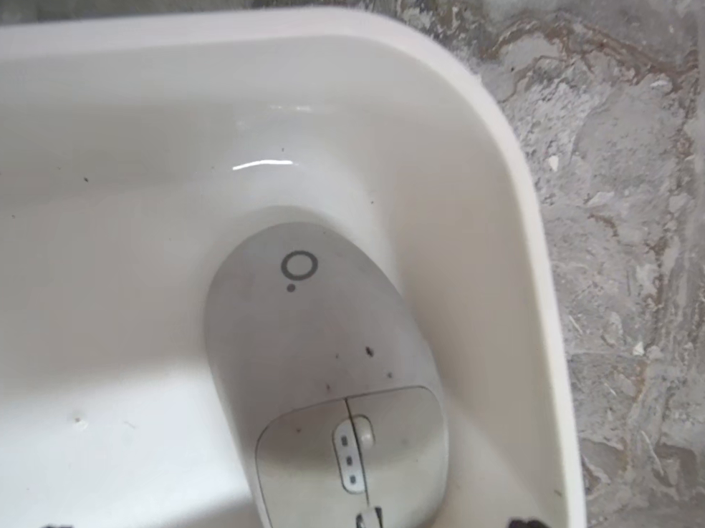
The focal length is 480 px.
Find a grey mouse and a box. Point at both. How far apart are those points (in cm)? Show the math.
Grey mouse: at (329, 395), depth ~ 12.8 cm
Box: at (529, 216), depth ~ 11.0 cm
Offset in the image plane ~ 6.1 cm
Depth offset = 12.8 - 11.0 = 1.8 cm
Distance = sqrt(offset in the image plane**2 + depth offset**2) = sqrt(6.1**2 + 1.8**2) = 6.4 cm
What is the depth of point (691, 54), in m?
0.213
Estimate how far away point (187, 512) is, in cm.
15.8
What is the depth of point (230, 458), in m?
0.161
